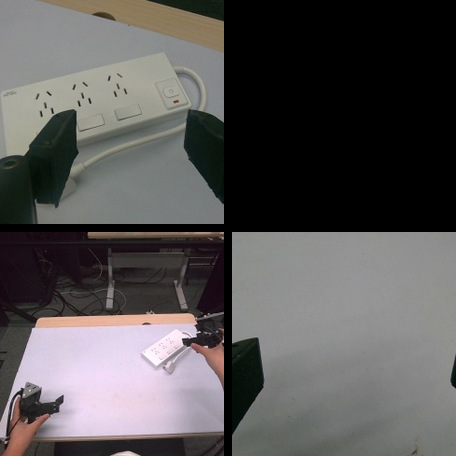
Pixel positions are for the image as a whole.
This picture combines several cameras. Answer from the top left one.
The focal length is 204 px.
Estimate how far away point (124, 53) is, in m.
0.297
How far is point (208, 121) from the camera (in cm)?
8.7
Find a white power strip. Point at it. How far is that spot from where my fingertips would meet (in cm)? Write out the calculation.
Where the fingertips would meet: at (128, 123), depth: about 11.2 cm
White power strip: at (102, 100), depth: about 23.6 cm
Ahead = object depth - fingertip depth = 23.6 - 11.2 = 12.4 cm
Right of the fingertips: about -2.1 cm
Down from the fingertips: about -2.0 cm
Distance = sqrt(ahead^2 + right^2 + down^2) = sqrt(12.4^2 + (-2.1)^2 + (-2.0)^2) = 12.7 cm
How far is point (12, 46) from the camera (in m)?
0.298
